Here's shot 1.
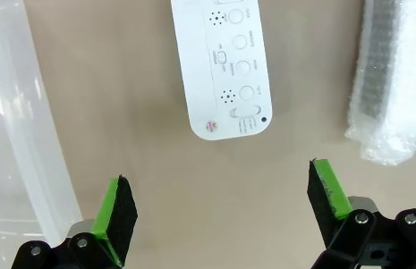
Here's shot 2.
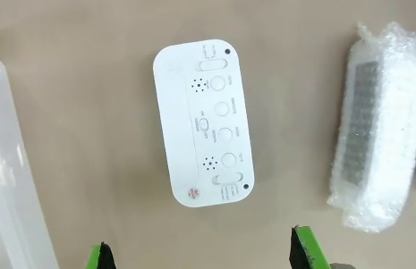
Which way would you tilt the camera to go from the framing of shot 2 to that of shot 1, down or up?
Down
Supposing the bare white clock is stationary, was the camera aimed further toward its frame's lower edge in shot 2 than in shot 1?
No
